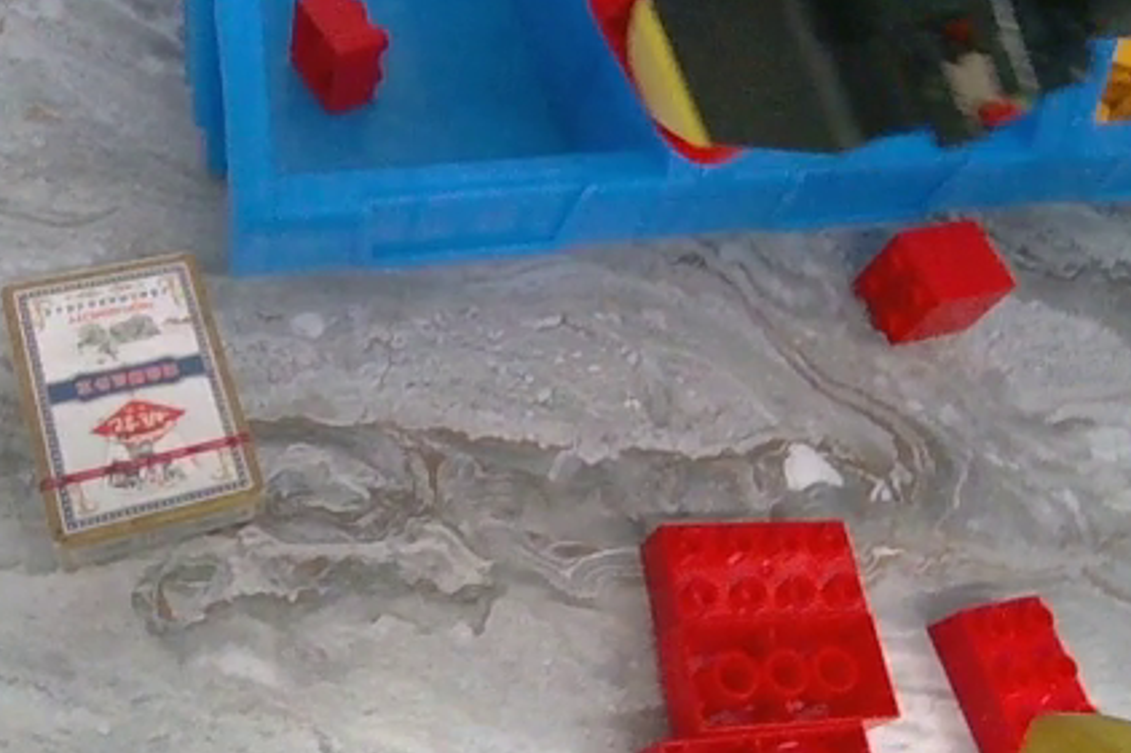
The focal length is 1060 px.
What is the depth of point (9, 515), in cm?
30.3
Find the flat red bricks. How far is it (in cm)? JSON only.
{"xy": [767, 620], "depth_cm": 31.1}
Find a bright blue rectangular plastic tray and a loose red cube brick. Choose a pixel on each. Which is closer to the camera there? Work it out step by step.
Bright blue rectangular plastic tray: pixel (481, 207), depth: about 33.1 cm
Loose red cube brick: pixel (936, 280), depth: about 38.1 cm
Depths: 33.1 < 38.1
Closer to the camera: bright blue rectangular plastic tray
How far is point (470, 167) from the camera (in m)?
0.329
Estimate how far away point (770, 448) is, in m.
0.368
